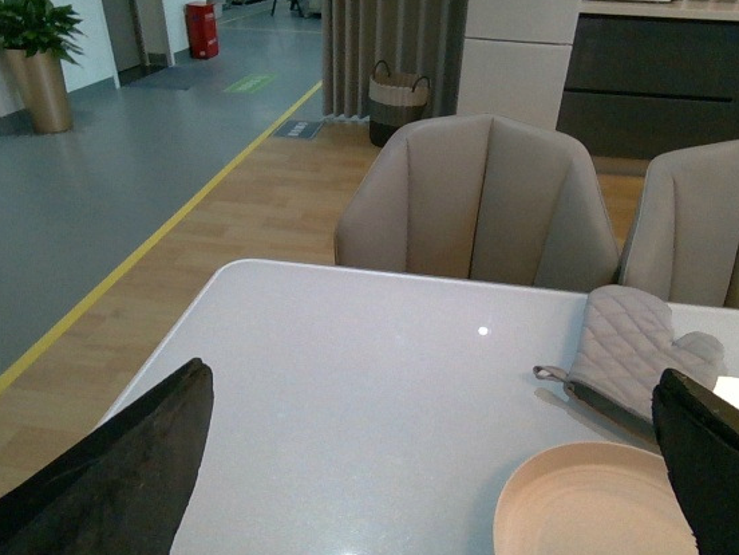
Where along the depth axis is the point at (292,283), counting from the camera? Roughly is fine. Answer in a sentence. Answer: The camera's distance to the point at (292,283) comes out to 801 mm.
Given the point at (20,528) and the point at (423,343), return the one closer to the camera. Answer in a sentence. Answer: Between the point at (20,528) and the point at (423,343), the one more in the foreground is the point at (20,528).
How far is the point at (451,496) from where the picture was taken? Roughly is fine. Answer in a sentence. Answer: The point at (451,496) is at a depth of 474 mm.
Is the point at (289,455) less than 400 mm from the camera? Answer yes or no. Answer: no
